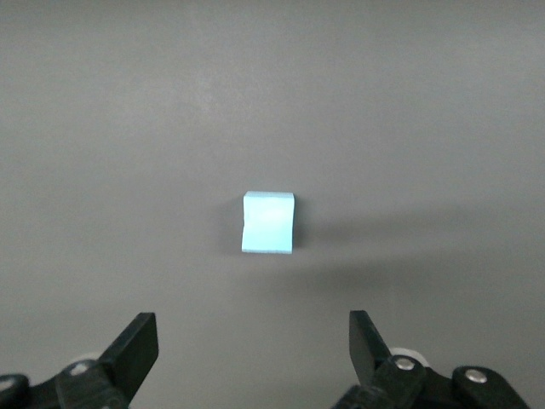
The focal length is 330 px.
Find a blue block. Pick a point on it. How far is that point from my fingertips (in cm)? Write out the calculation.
Where the fingertips would meet: pixel (254, 333), depth ~ 16.4 cm
Blue block: pixel (267, 233), depth ~ 36.4 cm
Ahead = object depth - fingertip depth = 36.4 - 16.4 = 20.0 cm
Right of the fingertips ~ 0.2 cm
Down from the fingertips ~ -3.4 cm
Distance = sqrt(ahead**2 + right**2 + down**2) = sqrt(20.0**2 + 0.2**2 + (-3.4)**2) = 20.3 cm
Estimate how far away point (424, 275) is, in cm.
43.0
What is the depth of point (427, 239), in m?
0.423
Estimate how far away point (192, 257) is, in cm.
43.1
